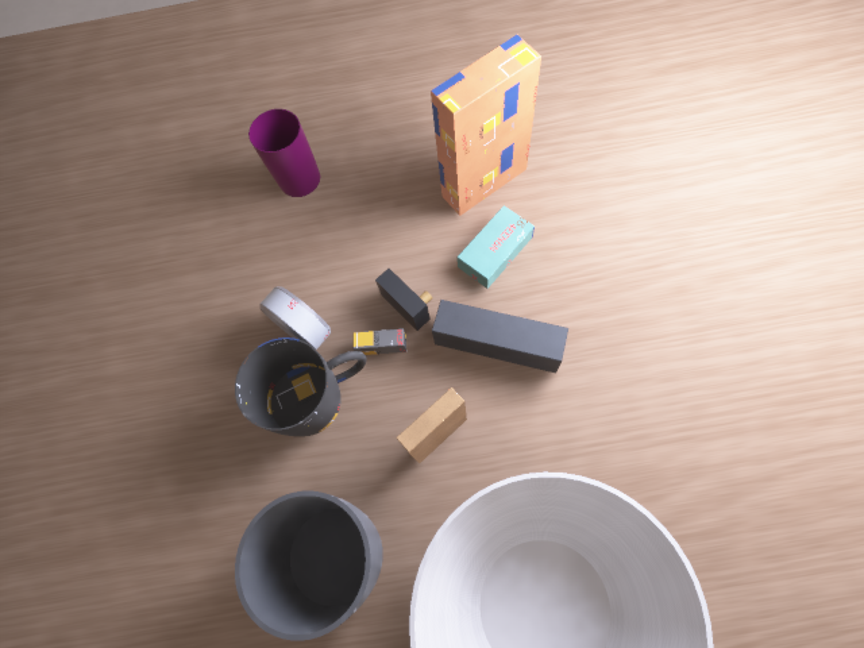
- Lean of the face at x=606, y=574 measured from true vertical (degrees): 33 degrees
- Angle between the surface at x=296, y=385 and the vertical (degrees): 90 degrees
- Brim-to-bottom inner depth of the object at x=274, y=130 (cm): 9.5cm
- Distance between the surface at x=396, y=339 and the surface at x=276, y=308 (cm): 14.2cm
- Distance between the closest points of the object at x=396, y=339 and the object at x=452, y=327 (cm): 3.5cm
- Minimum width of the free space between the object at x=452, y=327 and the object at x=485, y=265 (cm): 4.6cm
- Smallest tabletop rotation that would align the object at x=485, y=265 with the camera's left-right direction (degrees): 49 degrees
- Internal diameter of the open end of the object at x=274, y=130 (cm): 6.3cm
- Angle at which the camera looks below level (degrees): 70 degrees
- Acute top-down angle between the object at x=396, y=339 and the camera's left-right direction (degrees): 3 degrees
